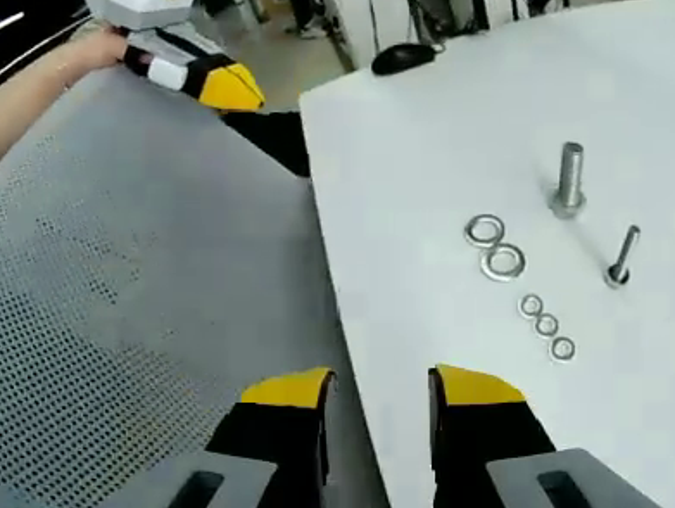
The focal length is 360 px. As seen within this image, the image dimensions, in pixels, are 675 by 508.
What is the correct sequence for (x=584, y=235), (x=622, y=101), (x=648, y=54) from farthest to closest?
(x=648, y=54), (x=622, y=101), (x=584, y=235)

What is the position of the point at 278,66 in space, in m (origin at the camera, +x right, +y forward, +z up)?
(-0.598, 3.176, 1.790)

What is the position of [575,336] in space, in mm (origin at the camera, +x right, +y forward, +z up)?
(162, 210, -62)

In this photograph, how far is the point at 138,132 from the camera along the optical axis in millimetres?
250

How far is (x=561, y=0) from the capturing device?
1754mm

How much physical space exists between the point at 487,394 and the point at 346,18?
2.40 meters

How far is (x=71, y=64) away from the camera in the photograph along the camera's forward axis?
0.766 feet

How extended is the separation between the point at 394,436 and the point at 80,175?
0.27 meters

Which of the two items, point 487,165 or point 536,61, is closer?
point 487,165

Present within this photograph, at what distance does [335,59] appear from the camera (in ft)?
9.14

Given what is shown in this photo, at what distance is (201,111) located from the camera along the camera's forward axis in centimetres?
32.8

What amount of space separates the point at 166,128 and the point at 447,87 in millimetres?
380

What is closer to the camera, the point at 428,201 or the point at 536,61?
the point at 428,201

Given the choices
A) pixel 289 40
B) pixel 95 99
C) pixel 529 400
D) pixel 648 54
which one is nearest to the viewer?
pixel 529 400

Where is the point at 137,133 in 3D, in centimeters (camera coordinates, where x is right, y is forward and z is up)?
(-16.1, 24.7, 8.9)

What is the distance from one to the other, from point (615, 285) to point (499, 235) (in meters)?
0.11

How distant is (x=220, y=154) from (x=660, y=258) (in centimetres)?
40.1

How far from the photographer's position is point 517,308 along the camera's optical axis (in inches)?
9.57

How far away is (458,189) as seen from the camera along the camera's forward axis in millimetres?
336

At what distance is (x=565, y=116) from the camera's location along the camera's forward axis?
342 millimetres

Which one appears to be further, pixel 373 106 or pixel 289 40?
pixel 289 40

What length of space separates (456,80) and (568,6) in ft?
8.35

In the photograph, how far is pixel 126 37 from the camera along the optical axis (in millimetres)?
231
